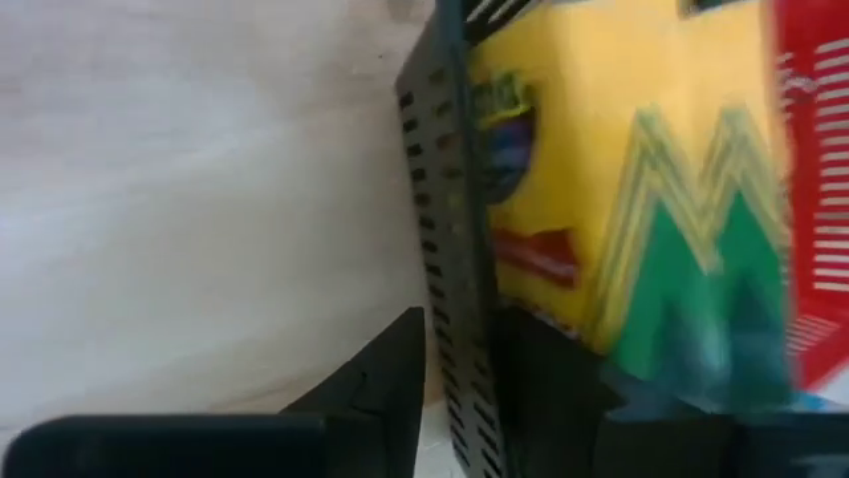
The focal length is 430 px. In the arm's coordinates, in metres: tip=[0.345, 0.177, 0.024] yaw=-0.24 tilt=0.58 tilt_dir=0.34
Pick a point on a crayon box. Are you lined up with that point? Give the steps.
Crayon box: pixel (624, 199)
Going straight down, the gripper lands at: (467, 318)
Offset right in the picture: about 0.008 m
Offset up in the picture: about 0.028 m
Picture right, in the arm's axes = (cos(yaw), sin(yaw)) = (cos(-0.24), sin(-0.24)) = (0.971, -0.238)
Picture up, in the arm's axes = (-sin(yaw), cos(yaw)) = (0.238, 0.971)
Move = offset right * picture right + offset up * picture up = 0.008 * (0.971, -0.238) + 0.028 * (0.238, 0.971) = (0.014, 0.025) m
Goal = tip + move = (0.345, 0.177) + (0.014, 0.025) = (0.359, 0.202) m
Distance to move = sqrt(0.014^2 + 0.025^2) = 0.029 m
Lined up (within 0.02 m)? 0.029 >= 0.02, so no
